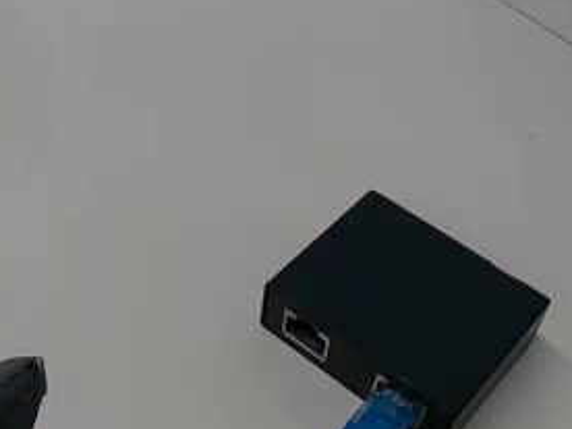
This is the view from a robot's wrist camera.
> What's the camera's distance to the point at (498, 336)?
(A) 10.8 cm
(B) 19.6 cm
B
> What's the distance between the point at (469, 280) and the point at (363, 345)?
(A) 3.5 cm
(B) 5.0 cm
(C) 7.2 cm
A
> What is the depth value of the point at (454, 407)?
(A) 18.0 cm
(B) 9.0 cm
A
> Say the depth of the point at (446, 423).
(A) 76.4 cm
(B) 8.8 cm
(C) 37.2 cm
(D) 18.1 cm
D
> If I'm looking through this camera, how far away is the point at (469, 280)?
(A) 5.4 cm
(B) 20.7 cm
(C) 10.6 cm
B
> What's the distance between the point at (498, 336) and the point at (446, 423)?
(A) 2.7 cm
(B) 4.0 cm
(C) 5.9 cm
A
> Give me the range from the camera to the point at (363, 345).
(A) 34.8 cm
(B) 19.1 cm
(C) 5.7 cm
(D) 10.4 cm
B
